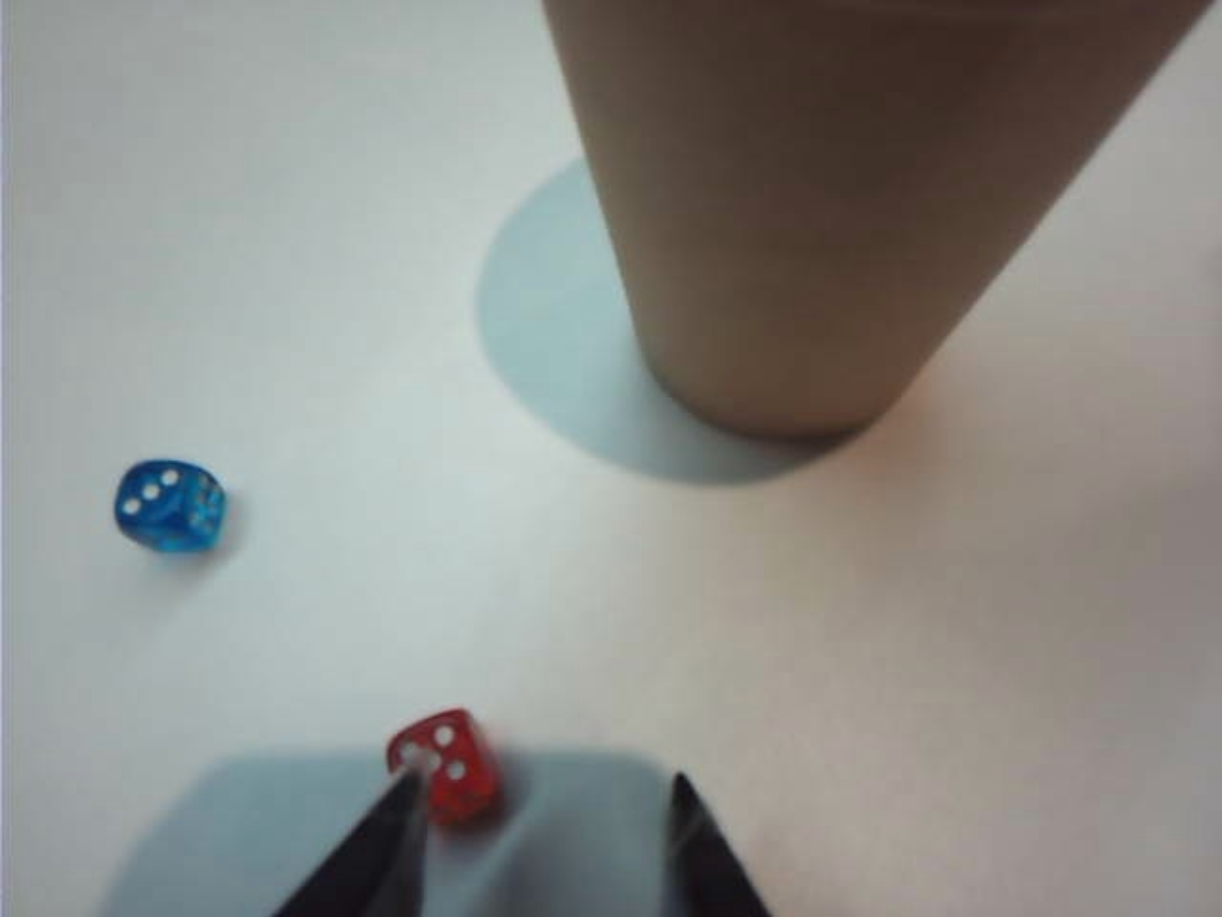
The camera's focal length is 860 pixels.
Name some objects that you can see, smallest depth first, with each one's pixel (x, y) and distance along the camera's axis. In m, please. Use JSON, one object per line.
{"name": "brown cup", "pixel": [800, 201], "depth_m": 0.083}
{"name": "red die", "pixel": [463, 768], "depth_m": 0.116}
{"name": "blue die", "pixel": [159, 505], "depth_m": 0.131}

